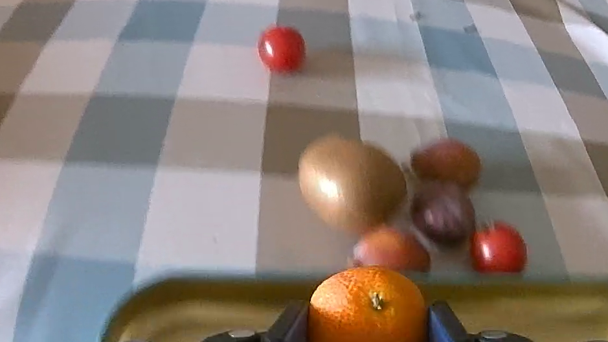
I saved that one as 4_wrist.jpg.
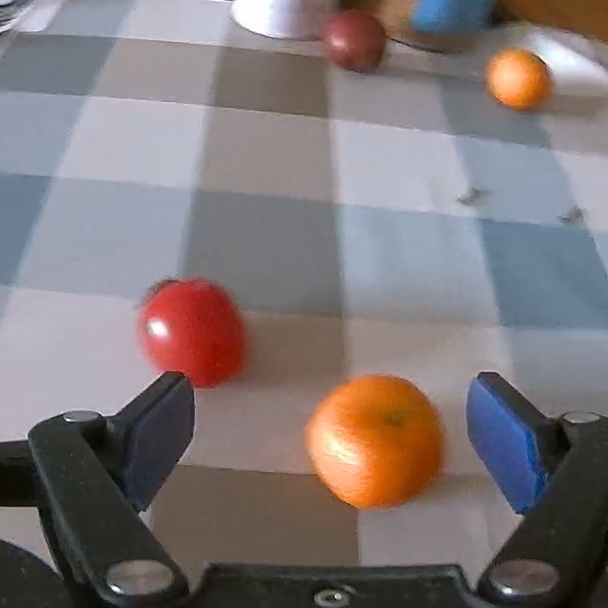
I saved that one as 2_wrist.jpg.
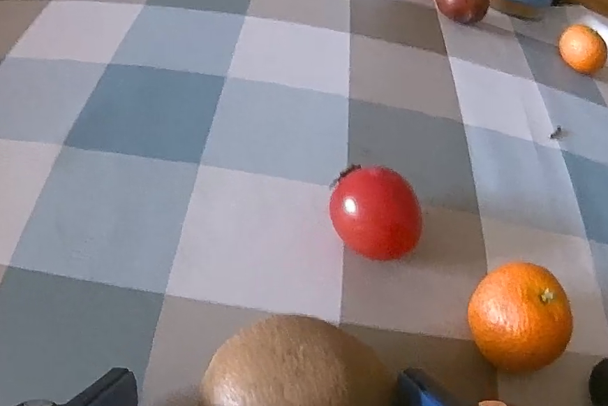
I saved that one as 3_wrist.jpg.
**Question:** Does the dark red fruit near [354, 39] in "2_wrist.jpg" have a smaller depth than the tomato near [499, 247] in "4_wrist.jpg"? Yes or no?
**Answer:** no

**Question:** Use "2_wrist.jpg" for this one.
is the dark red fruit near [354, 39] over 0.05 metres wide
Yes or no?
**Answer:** no

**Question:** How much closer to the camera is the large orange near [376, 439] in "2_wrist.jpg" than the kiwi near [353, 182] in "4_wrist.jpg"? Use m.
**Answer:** 0.06 metres

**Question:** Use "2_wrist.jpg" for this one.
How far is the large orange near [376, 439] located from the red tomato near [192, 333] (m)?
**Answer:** approx. 0.07 metres

